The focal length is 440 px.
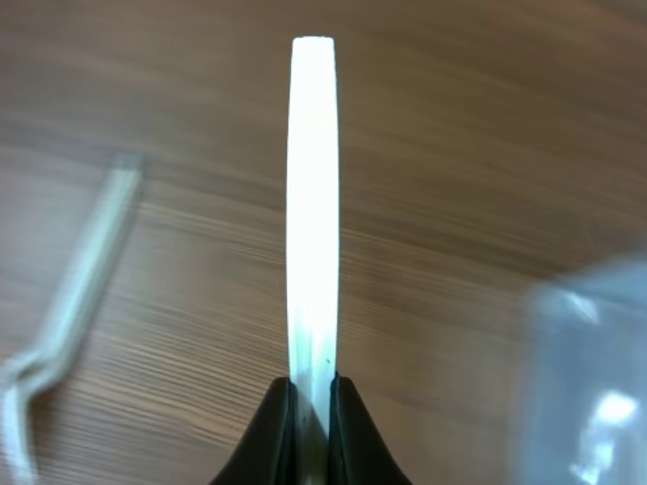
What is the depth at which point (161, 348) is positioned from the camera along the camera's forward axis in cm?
23.8

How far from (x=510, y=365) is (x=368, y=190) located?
14.0 cm

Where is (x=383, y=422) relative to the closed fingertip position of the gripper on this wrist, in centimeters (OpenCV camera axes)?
(3.7, 6.9, 15.5)

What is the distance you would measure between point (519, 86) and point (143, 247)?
11.03 inches

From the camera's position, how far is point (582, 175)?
0.31 m

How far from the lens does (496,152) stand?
303 millimetres

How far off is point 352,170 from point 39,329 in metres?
0.20

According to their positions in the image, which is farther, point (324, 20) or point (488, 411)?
point (324, 20)

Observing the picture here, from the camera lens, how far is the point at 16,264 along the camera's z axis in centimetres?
23.4

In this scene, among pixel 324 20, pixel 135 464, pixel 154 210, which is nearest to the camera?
pixel 135 464

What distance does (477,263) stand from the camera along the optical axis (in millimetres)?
282

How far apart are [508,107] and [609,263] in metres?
0.13

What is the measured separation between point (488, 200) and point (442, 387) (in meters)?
0.12

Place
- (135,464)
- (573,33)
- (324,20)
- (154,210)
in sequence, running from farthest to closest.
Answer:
(573,33) → (324,20) → (154,210) → (135,464)

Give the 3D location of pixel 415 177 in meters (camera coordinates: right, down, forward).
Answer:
(0.060, -0.043, 0.288)

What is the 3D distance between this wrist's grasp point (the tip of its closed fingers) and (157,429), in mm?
172

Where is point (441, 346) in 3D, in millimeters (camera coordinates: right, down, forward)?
(71, 63, 266)

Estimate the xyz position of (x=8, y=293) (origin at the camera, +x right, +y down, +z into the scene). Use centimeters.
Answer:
(-17.0, 2.7, 23.1)

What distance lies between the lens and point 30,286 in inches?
9.18

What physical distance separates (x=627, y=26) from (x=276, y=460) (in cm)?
43.1

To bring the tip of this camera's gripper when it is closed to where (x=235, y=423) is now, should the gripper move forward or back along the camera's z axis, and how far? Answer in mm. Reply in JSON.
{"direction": "forward", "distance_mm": 141}

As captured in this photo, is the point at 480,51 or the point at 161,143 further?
the point at 480,51

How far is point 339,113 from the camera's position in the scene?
0.29m

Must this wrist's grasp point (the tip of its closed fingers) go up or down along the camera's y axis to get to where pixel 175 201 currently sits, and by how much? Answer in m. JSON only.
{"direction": "up", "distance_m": 0.058}

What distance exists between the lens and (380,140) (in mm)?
289

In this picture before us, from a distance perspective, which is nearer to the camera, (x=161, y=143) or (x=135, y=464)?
(x=135, y=464)

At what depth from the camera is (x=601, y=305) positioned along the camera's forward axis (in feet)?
0.95
